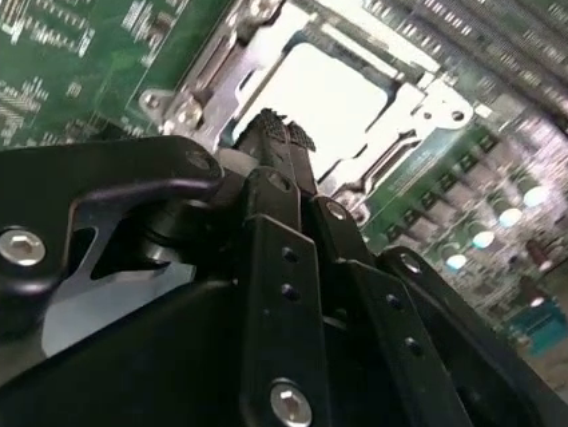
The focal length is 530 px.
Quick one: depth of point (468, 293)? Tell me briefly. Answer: The depth of point (468, 293) is 25.0 cm.
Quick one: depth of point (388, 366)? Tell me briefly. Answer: The depth of point (388, 366) is 8.1 cm.
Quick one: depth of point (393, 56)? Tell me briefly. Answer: The depth of point (393, 56) is 17.6 cm.
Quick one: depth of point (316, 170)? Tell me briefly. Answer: The depth of point (316, 170) is 19.7 cm.
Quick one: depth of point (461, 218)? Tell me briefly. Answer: The depth of point (461, 218) is 22.3 cm.
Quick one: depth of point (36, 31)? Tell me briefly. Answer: The depth of point (36, 31) is 16.6 cm.
